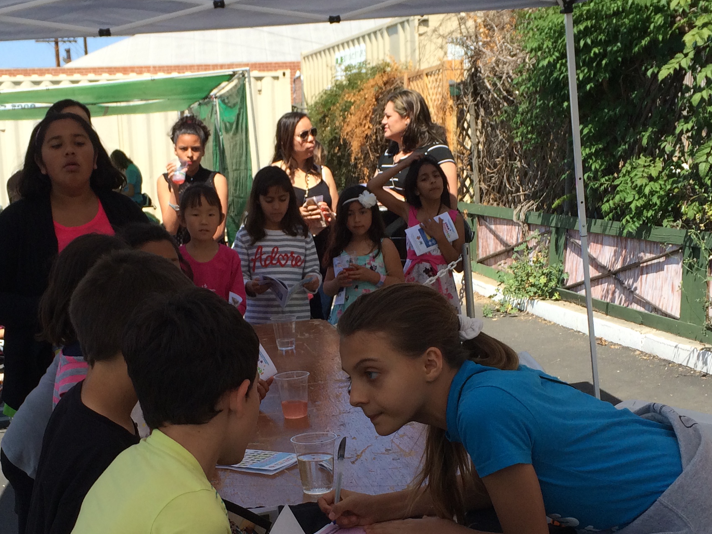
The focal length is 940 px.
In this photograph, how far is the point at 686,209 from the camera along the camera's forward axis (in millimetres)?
7466

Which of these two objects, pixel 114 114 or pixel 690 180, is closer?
pixel 690 180

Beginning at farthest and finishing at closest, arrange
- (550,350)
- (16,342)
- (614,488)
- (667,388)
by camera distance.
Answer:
(550,350) > (667,388) > (16,342) > (614,488)

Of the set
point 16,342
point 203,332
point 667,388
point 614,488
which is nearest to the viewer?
point 203,332

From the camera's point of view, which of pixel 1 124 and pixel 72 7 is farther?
pixel 1 124

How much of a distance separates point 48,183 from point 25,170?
0.10m

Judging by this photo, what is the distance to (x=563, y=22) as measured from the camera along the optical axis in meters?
8.00

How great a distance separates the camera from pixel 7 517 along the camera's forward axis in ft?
15.6

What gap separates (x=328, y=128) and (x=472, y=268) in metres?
4.08

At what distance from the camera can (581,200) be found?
504 cm

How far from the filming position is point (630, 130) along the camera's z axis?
8.25 m

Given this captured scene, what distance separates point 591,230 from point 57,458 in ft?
25.2

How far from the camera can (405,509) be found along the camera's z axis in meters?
2.12

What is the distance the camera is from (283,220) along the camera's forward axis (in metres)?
5.20

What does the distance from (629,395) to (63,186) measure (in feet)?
14.0

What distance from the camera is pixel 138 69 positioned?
1442cm

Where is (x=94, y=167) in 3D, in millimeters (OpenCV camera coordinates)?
(-1002, -380, 3603)

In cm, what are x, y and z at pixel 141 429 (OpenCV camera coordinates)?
(-59, 45, 254)

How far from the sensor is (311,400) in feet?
10.4

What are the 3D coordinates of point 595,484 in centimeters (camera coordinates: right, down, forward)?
(48, 44, 189)

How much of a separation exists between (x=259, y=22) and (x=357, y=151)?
7.68m

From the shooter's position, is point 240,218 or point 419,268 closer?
point 419,268

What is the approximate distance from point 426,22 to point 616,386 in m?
6.75
